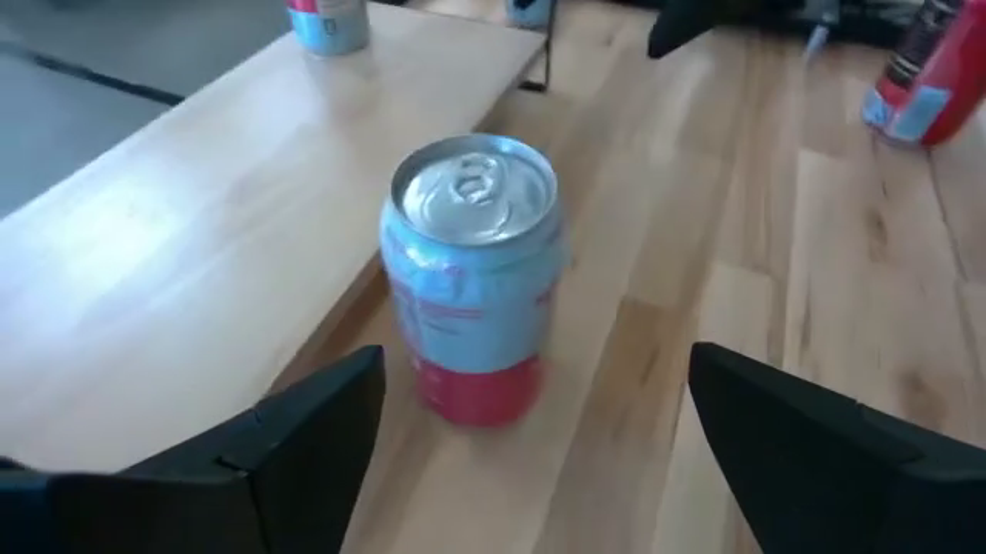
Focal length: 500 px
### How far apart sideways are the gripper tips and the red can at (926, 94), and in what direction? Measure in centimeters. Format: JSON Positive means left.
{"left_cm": -28.5}

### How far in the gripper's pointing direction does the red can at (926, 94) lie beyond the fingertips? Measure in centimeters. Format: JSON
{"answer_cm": 26.9}

